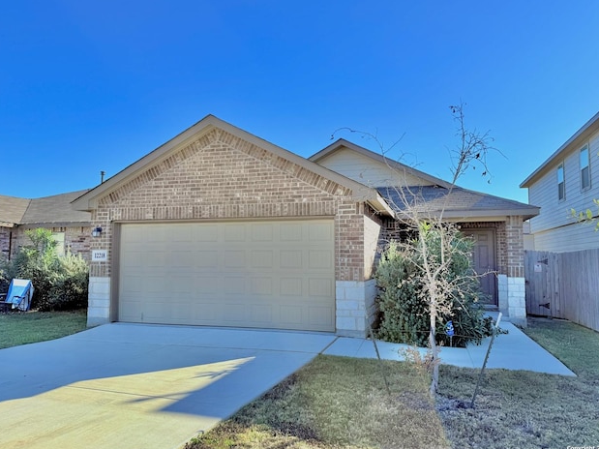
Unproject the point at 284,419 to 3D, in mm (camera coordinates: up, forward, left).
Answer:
(-1954, 3984, 145)

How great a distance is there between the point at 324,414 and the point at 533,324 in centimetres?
844

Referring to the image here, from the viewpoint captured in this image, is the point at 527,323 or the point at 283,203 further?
the point at 527,323

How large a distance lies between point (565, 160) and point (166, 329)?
15318mm

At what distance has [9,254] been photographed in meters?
16.5

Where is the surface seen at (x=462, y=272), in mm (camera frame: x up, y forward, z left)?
(-938, 7777, -3189)

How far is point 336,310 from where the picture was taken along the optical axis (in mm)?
8243

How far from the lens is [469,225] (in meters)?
12.0

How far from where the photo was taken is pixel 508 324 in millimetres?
9819

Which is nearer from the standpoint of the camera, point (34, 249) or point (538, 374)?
point (538, 374)

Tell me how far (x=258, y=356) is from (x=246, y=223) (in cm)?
344

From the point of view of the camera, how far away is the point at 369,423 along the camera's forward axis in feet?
12.8

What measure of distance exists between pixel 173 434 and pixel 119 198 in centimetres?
728

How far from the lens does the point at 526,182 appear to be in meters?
20.3

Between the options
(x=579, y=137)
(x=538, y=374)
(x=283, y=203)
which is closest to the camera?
(x=538, y=374)

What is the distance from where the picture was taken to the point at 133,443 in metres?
3.48

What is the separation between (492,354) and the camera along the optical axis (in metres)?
6.76

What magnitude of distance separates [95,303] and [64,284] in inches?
140

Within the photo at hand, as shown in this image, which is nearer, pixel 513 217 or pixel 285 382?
pixel 285 382

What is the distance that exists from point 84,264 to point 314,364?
381 inches

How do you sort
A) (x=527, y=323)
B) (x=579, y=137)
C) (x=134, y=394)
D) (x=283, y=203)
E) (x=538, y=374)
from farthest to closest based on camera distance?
1. (x=579, y=137)
2. (x=527, y=323)
3. (x=283, y=203)
4. (x=538, y=374)
5. (x=134, y=394)

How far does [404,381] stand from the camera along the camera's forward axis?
5.22m

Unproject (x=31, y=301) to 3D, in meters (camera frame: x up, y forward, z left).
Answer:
(-2.40, 12.48, 8.36)
